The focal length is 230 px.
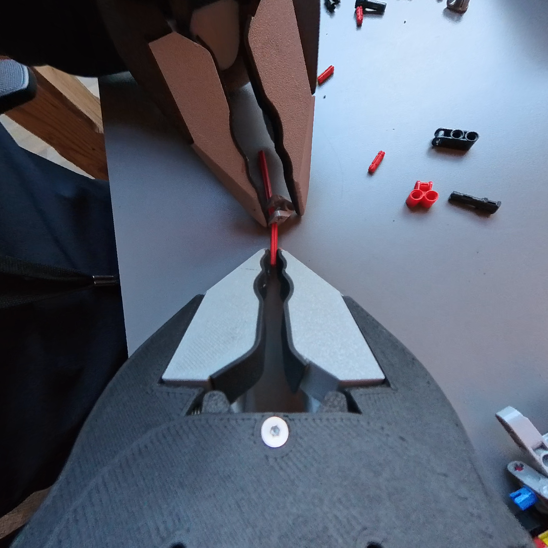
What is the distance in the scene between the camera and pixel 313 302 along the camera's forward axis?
0.093 metres

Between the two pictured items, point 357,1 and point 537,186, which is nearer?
point 537,186

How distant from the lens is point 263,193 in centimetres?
16.9

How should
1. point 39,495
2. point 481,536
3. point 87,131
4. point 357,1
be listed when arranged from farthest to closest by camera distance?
point 87,131, point 39,495, point 357,1, point 481,536

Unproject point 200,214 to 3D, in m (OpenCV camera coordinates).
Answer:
(-0.056, -0.046, 0.176)

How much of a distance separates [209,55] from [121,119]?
0.166 metres

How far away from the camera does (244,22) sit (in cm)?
11.9

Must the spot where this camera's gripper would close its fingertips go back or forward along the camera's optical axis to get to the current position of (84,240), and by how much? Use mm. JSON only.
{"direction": "forward", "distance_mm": 41}

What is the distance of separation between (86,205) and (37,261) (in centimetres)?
6.7

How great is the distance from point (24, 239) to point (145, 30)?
0.535 feet

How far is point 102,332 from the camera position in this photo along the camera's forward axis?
7.35 inches

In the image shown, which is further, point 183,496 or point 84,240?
point 84,240

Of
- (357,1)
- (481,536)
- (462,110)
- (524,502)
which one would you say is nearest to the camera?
(481,536)

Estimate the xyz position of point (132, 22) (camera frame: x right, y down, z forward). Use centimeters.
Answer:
(-6.0, -10.7, 9.8)

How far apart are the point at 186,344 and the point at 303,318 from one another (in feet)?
0.135

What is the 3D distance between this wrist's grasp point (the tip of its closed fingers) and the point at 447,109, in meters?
0.153

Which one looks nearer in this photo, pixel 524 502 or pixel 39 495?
pixel 524 502

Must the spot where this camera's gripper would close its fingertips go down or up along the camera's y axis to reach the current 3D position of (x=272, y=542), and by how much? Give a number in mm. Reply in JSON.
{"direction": "down", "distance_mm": 57}

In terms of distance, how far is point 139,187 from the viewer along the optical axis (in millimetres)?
194

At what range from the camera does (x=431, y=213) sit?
14.2 cm

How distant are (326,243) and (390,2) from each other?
0.213m

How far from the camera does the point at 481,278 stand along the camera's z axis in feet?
0.422

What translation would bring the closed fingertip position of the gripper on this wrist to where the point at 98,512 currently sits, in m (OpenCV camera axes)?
(-0.030, 0.055, -0.114)

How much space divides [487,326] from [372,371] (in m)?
0.102

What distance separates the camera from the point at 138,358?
2.74 inches

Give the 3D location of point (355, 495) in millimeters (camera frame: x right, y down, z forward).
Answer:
(15, 40, 41)

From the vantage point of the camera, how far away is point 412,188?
14.8cm
